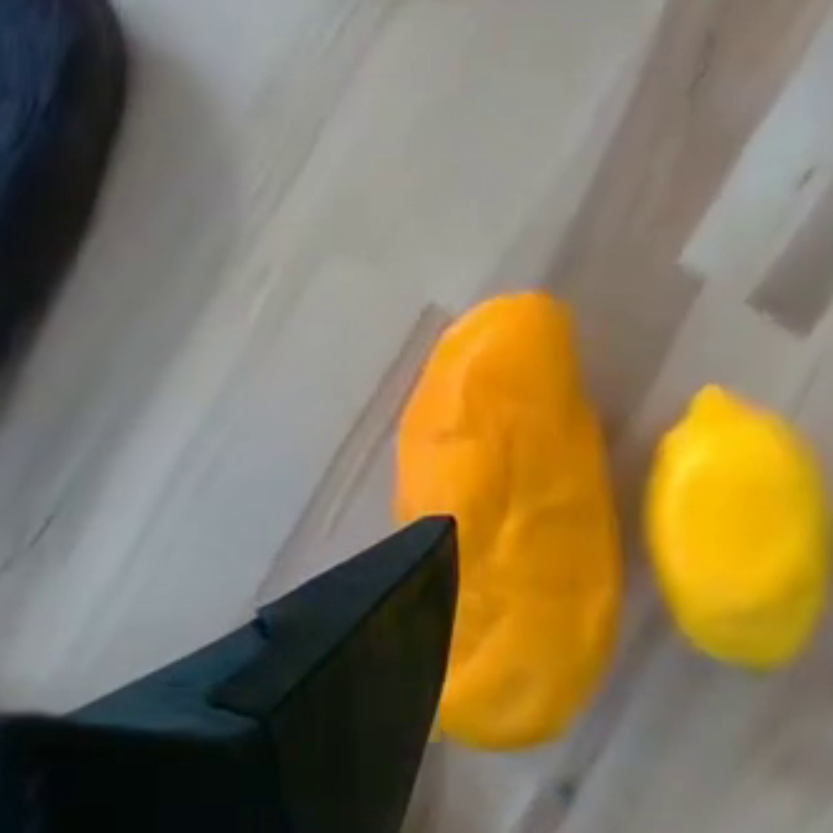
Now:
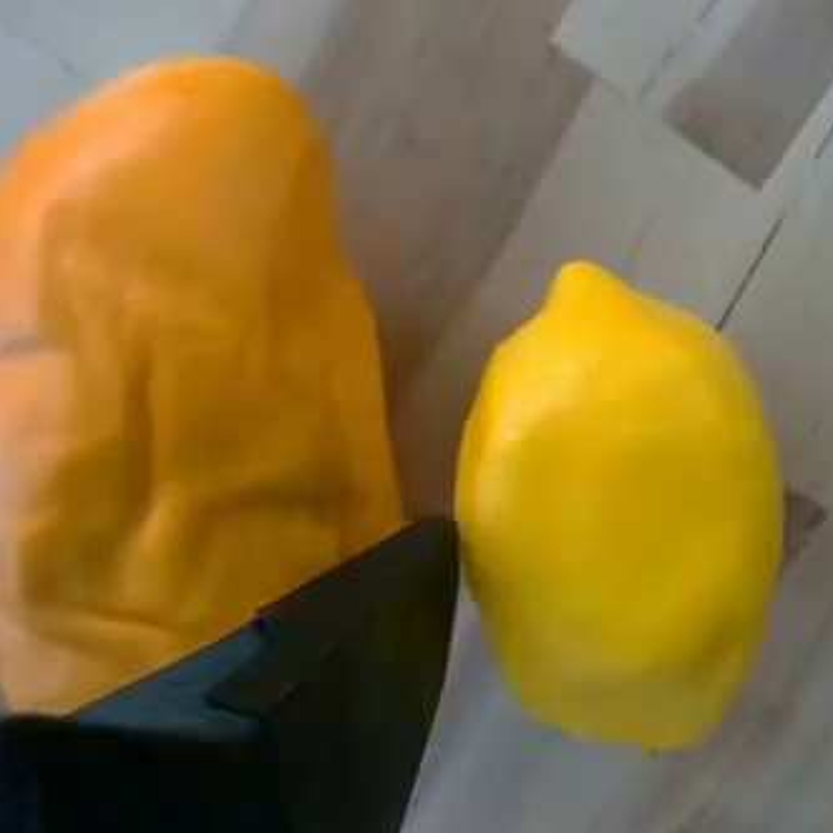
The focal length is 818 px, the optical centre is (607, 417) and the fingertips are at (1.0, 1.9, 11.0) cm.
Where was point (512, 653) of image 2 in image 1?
[680, 598]
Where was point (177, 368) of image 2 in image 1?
[524, 444]
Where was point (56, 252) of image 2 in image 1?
[470, 389]
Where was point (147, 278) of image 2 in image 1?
[509, 400]
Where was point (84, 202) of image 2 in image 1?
[481, 366]
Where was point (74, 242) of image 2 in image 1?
[478, 384]
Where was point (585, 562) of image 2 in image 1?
[718, 547]
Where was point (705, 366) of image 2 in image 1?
[789, 436]
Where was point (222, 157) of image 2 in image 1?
[538, 340]
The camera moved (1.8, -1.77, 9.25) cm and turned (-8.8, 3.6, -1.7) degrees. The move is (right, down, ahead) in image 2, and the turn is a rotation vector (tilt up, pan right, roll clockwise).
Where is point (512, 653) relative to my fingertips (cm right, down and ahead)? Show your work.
In image 1: (680, 598)
Lens distortion: small
Corrected for the turn = (680, 598) rotated by (8.8, -3.6, 1.7) degrees = (624, 470)
Parallax in y = 470 - 653 = -183 px
Pixels from centre = 470 - 417 = 53 px
Depth = (focal length * move down - pixels from centre * move ahead) / parallax = (818 * (-1.77) - 53 * 9.25) / (-183) = (-1447.86 - 490.25) / (-183) = -1938.11 / (-183) = 10.6 cm
Right of the camera = (x - centre x) * depth / focal length = (512 - 607) * 10.6 / 818 = -1.2 cm
Down from the camera = (y - centre y) * depth / focal length = (653 - 417) * 10.6 / 818 = 3.1 cm
From the fingertips = (right, down, depth) - fingertips = (-1.2, 3.1, 10.6) - (1.0, 1.9, 11.0) = (-2.2, 1.2, -0.4) cm
Between the fingers? maybe
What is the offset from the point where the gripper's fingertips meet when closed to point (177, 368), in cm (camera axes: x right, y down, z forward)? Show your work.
In image 1: (524, 444)
Lens distortion: small
Corrected for the turn = (524, 444) rotated by (8.8, -3.6, 1.7) degrees = (472, 314)
Parallax in x = 472 - 177 = 295 px
Pixels from centre = 472 - 607 = -135 px
Depth = (focal length * move right - pixels from centre * move ahead) / parallax = (818 * 1.8 - (-135) * 9.25) / 295 = (1472.4 - (-1248.75)) / 295 = 2721.15 / 295 = 9.2 cm
Right of the camera = (x - centre x) * depth / focal length = (177 - 607) * 9.2 / 818 = -4.8 cm
Down from the camera = (y - centre y) * depth / focal length = (368 - 417) * 9.2 / 818 = -0.6 cm
From the fingertips = (right, down, depth) - fingertips = (-4.8, -0.6, 9.2) - (1.0, 1.9, 11.0) = (-5.8, -2.5, -1.8) cm
Between the fingers? no
